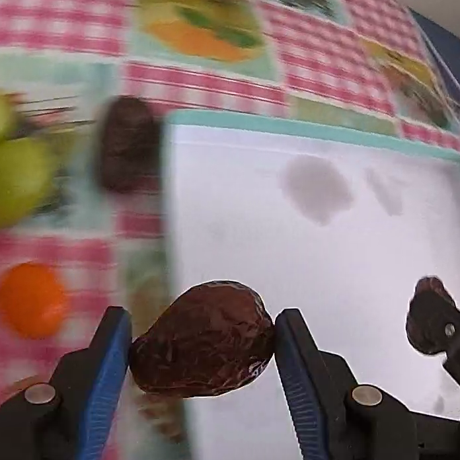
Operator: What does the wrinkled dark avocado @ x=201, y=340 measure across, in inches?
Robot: Roughly 1.7 in.
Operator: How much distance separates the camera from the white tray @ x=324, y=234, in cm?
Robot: The camera is 25.9 cm from the white tray @ x=324, y=234.
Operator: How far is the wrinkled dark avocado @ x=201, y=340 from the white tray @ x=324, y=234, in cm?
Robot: 17.4 cm
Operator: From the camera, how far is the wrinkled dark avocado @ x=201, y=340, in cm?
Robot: Roughly 10.8 cm from the viewpoint.
